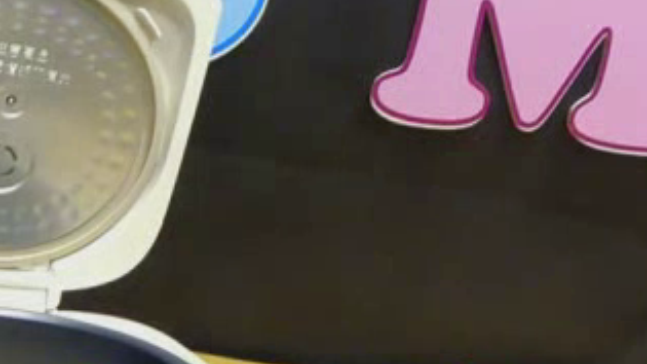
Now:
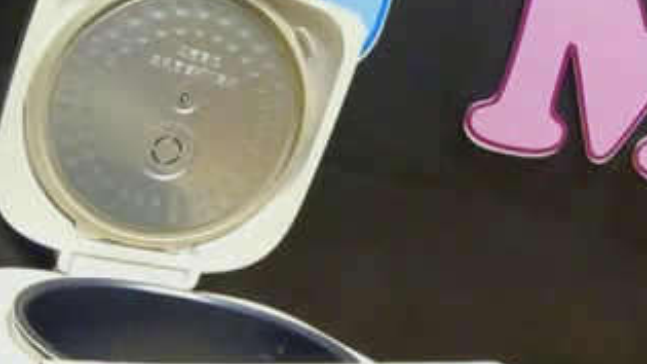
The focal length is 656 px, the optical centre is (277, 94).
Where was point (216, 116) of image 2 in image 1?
[51, 117]
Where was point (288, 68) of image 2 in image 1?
[130, 57]
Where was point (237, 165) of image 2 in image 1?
[85, 170]
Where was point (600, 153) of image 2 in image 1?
[530, 119]
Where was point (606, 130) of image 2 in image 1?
[535, 94]
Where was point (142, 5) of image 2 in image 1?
out of view
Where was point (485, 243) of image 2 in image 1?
[410, 227]
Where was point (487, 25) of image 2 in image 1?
out of view
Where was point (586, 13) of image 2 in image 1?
out of view
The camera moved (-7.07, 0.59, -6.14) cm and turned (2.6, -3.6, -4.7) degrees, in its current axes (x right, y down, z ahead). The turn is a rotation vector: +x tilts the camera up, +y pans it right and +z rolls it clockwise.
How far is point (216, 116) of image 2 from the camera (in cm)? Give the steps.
Match in image 1: (51, 117)
Lens distortion: too large to triangulate
Depth ≈ 44.3 cm
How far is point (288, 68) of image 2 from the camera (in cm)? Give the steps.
Match in image 1: (130, 57)
Lens distortion: small
With the camera's turn undone = (130, 57) rotated by (-2.6, 3.6, 4.7) degrees = (175, 77)
Parallax in x = 175 − 288 = -113 px
Pixels from centre = 175 − 277 = -102 px
Depth = (focal length × move right − pixels from centre × move ahead) / parallax = (656 × (-7.07) − (-102) × (-6.14)) / (-113) = (-4637.92 − 626.28) / (-113) = -5264.2 / (-113) = 46.6 cm
